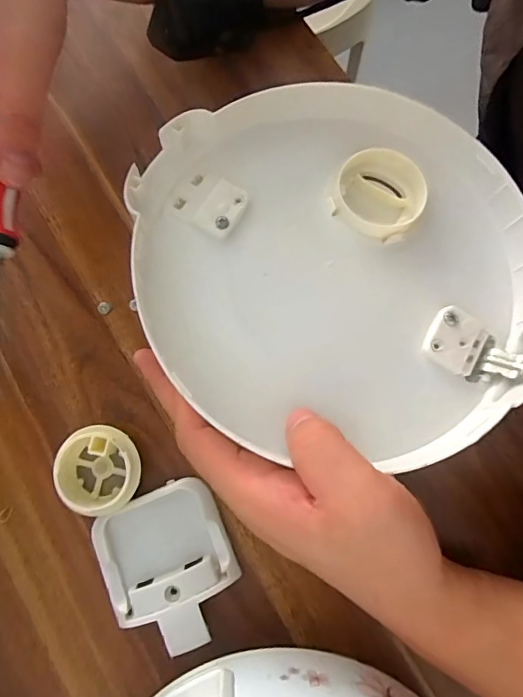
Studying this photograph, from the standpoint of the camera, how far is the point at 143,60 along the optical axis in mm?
304

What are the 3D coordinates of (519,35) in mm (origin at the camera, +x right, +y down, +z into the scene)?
(117, -144, 213)

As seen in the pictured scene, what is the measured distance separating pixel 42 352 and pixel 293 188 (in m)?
0.18

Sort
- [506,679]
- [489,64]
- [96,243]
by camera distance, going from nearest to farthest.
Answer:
[506,679] → [489,64] → [96,243]

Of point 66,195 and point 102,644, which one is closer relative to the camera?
point 102,644

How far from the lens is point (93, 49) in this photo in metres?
0.30

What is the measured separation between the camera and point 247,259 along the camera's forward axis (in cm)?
24.6

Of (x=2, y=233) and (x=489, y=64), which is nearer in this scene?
(x=2, y=233)

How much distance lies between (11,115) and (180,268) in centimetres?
10.3

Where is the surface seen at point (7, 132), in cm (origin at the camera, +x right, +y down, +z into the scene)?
(-11.6, -9.9, 19.7)

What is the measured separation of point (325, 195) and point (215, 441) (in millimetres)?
152

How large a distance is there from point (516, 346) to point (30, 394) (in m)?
0.28

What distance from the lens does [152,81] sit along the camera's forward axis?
0.30m

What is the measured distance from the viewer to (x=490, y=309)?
258 millimetres

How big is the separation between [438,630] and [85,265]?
0.26 meters

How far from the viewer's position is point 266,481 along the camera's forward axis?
7.97 inches

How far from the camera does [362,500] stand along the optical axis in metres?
0.18

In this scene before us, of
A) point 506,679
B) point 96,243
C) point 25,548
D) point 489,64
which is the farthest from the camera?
point 96,243

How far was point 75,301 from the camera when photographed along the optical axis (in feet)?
0.92

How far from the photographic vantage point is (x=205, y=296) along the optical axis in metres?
0.23

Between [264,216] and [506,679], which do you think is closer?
[506,679]

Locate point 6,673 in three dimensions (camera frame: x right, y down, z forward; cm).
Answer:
(-14.2, 17.9, 25.1)

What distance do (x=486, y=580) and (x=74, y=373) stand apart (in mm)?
243
